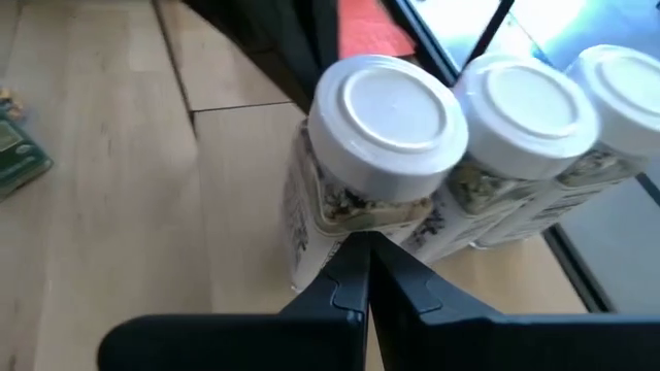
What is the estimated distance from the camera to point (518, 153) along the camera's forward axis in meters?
0.09

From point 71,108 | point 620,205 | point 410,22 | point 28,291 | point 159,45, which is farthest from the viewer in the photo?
point 620,205

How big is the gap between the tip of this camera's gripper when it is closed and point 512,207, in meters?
0.06

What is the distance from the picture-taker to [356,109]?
0.288ft

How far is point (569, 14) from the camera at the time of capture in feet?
6.94

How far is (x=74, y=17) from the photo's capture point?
1.006 ft

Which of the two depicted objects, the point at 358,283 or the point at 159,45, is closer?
the point at 358,283

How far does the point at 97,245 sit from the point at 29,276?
3.6cm

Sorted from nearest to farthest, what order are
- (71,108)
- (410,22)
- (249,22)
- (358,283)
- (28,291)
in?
(358,283) < (249,22) < (28,291) < (71,108) < (410,22)

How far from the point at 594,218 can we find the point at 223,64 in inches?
59.88

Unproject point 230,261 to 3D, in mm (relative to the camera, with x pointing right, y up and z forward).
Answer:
(-54, -37, 169)

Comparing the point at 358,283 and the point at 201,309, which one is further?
the point at 201,309

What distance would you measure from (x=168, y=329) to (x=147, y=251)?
20.3 centimetres

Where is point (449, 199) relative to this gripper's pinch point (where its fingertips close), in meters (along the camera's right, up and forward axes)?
(0.030, 0.014, 0.010)

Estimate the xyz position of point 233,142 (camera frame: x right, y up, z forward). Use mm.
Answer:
(-64, 28, 207)

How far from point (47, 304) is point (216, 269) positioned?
0.353ft

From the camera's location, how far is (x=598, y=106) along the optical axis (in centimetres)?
11.1

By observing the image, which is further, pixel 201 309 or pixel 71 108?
pixel 71 108

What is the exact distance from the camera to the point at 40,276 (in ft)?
0.63

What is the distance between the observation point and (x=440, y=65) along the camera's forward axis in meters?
0.32

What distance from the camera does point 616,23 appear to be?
214.8 centimetres

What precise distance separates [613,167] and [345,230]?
10.6 centimetres

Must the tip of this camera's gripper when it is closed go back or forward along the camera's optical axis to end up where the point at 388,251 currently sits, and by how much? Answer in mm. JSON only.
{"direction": "back", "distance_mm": 22}

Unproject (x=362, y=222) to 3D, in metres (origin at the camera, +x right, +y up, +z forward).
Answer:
(0.008, -0.011, 0.103)

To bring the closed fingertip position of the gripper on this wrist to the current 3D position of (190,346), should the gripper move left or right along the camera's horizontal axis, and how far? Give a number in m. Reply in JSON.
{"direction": "left", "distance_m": 0.026}

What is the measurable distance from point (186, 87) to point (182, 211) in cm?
12.0

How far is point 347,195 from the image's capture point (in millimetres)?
93
